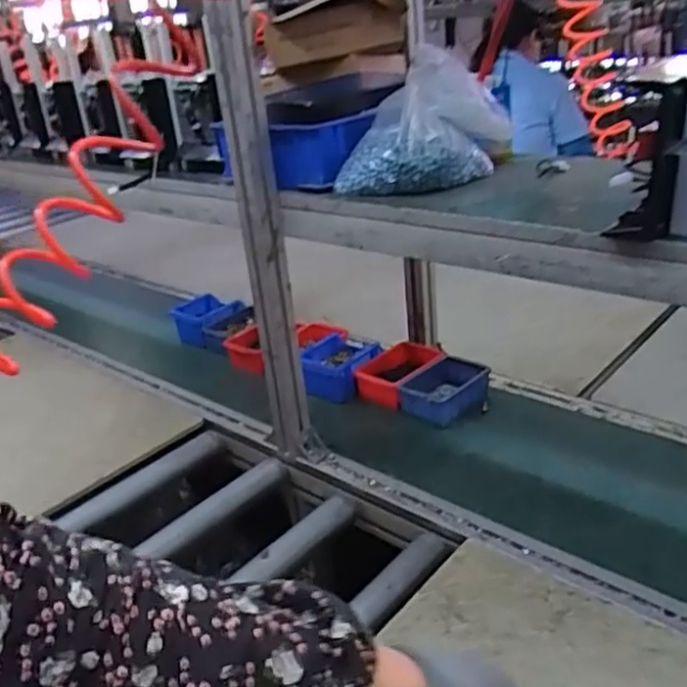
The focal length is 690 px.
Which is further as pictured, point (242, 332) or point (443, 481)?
point (242, 332)

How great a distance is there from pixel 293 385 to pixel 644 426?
0.536 meters

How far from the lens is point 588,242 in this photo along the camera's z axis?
658mm

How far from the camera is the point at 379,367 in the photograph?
1222 mm

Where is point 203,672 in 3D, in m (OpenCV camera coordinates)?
(-0.067, 0.157, 0.331)

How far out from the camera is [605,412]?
3.563 feet

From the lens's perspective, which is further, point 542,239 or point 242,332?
point 242,332

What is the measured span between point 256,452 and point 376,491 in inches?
10.68

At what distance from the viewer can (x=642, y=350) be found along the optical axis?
1.240 metres

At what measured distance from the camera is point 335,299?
1.568 m

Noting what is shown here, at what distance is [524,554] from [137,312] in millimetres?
1101

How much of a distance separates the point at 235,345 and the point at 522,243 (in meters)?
0.743

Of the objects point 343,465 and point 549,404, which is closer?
point 343,465

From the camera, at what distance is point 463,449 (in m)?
1.024

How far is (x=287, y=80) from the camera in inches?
36.81

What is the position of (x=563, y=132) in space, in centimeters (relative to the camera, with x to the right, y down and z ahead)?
(74.4, -71.4, 234.2)

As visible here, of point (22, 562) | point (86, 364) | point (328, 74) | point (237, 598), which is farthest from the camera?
point (86, 364)

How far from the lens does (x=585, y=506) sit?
2.906 feet

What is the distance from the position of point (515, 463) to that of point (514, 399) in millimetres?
177

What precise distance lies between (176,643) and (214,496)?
71.9cm

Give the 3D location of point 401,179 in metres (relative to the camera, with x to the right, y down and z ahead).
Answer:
(0.069, -0.195, 0.822)

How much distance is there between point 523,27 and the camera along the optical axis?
220.6 centimetres

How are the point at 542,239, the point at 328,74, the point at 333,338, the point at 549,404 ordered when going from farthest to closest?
the point at 333,338, the point at 549,404, the point at 328,74, the point at 542,239
